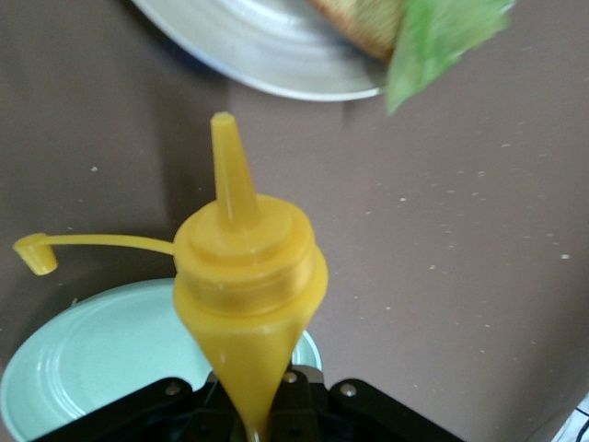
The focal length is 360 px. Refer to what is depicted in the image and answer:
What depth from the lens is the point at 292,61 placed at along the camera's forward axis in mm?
159

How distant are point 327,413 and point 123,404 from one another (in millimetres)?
60

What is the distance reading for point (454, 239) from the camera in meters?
0.258

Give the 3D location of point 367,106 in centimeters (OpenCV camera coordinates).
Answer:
(3.9, -6.3, 19.4)

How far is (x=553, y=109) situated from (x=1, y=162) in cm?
30.9

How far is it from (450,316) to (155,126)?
27.0cm

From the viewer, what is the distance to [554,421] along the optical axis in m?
0.461

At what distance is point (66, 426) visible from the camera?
9.4 centimetres

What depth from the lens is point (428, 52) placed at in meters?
0.155

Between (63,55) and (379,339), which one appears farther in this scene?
(379,339)

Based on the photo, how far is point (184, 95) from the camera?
0.171 m

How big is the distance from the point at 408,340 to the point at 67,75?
0.978 feet

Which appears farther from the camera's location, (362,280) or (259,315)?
(362,280)

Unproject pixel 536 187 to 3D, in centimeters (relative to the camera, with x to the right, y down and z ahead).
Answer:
(17.0, -2.5, 25.0)

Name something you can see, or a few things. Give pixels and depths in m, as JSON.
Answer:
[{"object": "yellow squeeze bottle", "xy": [249, 267], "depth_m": 0.106}, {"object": "ruffled lettuce leaf", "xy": [442, 38], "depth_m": 0.152}, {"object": "beige plate", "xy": [268, 47], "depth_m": 0.156}]

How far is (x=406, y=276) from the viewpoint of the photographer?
10.46 inches

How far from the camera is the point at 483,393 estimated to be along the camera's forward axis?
382mm
